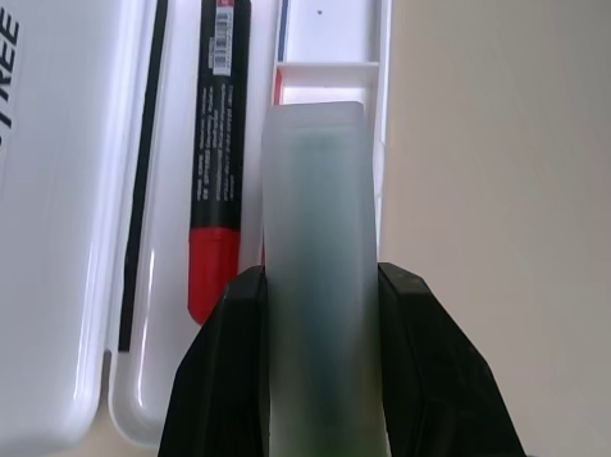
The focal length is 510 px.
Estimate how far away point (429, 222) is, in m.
0.179
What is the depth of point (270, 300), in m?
0.112
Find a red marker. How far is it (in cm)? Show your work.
Position in the image: (227, 7)
Edges: (194, 150), (242, 153)
Size in the image = sqrt((242 - 194)^2 + (153 - 150)^2) = 48 px
Actual size: about 1.7 cm
Distance from the camera = focal length * actual size / size in the image = 510 * 1.7 / 48 = 18.1 cm
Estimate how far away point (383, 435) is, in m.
0.108
